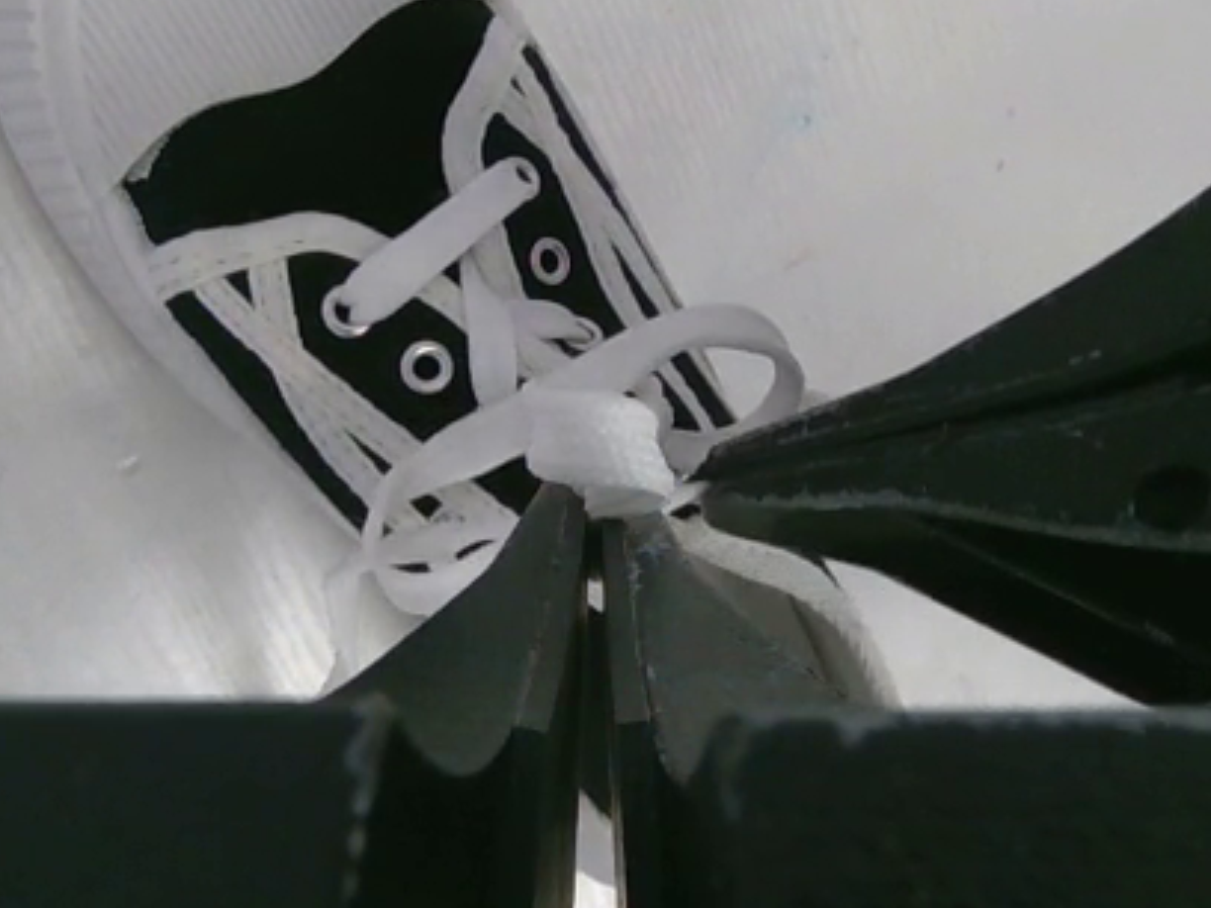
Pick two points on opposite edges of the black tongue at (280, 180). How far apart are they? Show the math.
Real size ≈ 5.7 cm
Edges: (158, 243), (455, 92)
Size in pixels = sqrt((455 - 158)^2 + (243 - 92)^2) = 333 px
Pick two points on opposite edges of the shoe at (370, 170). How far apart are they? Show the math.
Real size ≈ 8.8 cm
Edges: (126, 324), (544, 62)
Size in pixels = sqrt((544 - 126)^2 + (324 - 62)^2) = 493 px
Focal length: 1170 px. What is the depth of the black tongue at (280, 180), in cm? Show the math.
Depth = focal length * real size / size in pixels = 1170 * 5.7 / 333 = 20.0 cm
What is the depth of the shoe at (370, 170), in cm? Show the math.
Depth = focal length * real size / size in pixels = 1170 * 8.8 / 493 = 20.9 cm
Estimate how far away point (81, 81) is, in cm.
17.8
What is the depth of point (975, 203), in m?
0.342
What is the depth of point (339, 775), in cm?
3.3
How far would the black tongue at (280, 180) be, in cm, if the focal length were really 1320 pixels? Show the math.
Depth = focal length * real size / size in pixels = 1320 * 5.7 / 333 = 22.6 cm
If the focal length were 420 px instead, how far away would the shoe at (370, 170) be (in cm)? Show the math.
Depth = focal length * real size / size in pixels = 420 * 8.8 / 493 = 7.5 cm
